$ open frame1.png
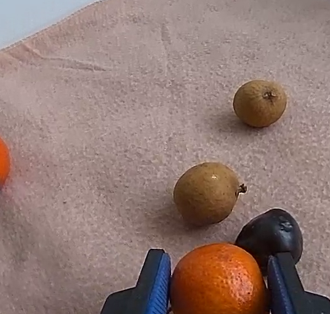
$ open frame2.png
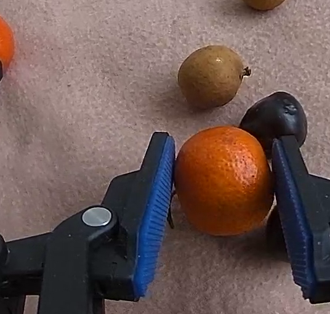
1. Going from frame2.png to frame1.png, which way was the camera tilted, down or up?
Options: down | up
up
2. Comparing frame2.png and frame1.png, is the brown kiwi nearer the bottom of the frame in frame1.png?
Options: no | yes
yes
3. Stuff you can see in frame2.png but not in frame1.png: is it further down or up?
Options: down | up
down
